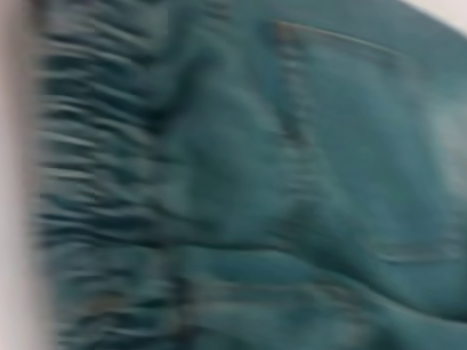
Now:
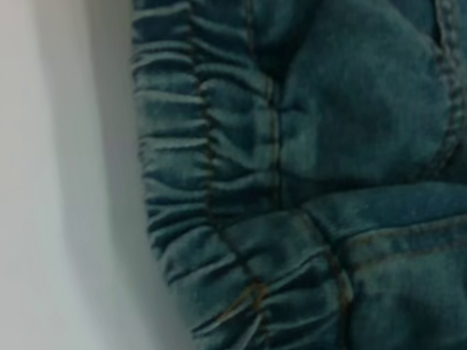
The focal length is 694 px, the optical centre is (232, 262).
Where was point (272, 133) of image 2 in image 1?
[149, 177]
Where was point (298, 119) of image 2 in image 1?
[173, 169]
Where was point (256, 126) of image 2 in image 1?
[136, 170]
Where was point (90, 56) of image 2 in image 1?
[5, 102]
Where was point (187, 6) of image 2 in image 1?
[89, 72]
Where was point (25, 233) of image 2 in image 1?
out of view
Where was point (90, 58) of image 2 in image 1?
[5, 104]
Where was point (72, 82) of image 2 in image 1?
out of view
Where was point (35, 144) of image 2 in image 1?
out of view
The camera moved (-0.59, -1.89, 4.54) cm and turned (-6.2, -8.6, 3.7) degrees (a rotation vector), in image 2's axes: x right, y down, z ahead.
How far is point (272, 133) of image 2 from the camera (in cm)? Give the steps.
Match in image 1: (149, 177)
Lens distortion: small
With the camera's turn undone = (149, 177) rotated by (6.2, 8.6, -3.7) degrees = (245, 103)
Shift in y = 103 - 133 = -30 px
Pixels from centre = 103 - 262 = -159 px
Depth = (focal length · move down - pixels from centre · move ahead) / shift = (694 · (-1.89) - (-159) · 4.54) / (-30) = (-1311.66 - (-721.86)) / (-30) = -589.8 / (-30) = 19.7 cm
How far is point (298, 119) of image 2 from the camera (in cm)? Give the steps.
Match in image 1: (173, 169)
Lens distortion: small
With the camera's turn undone = (173, 169) rotated by (6.2, 8.6, -3.7) degrees = (269, 92)
Shift in x = 269 - 298 = -29 px
Pixels from centre = 269 - 232 = 37 px
Depth = (focal length · move right - pixels from centre · move ahead) / shift = (694 · (-0.59) - 37 · 4.54) / (-29) = (-409.46 - 167.98) / (-29) = -577.44 / (-29) = 19.9 cm
